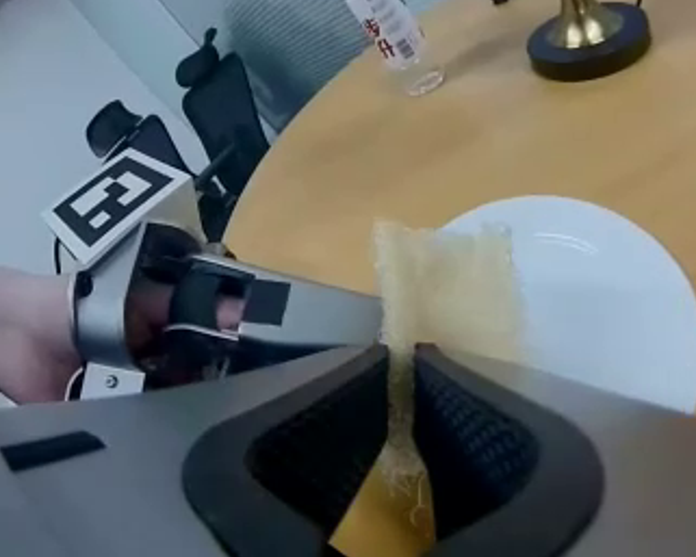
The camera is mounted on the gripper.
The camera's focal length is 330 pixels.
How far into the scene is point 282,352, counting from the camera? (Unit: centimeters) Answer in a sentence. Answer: From where the picture was taken, point 282,352 is about 13.8 cm away.
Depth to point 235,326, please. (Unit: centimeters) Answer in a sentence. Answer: The z-distance from the camera to point 235,326 is 13.9 cm.
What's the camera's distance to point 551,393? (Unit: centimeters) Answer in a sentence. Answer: The camera sees point 551,393 at a depth of 7.5 cm.
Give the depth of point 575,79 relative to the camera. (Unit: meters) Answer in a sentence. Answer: From the lens, point 575,79 is about 0.219 m away.
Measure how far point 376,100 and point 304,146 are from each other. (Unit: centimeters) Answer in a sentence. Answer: As the crow flies, point 376,100 to point 304,146 is 15.8 cm.
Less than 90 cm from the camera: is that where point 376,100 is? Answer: yes
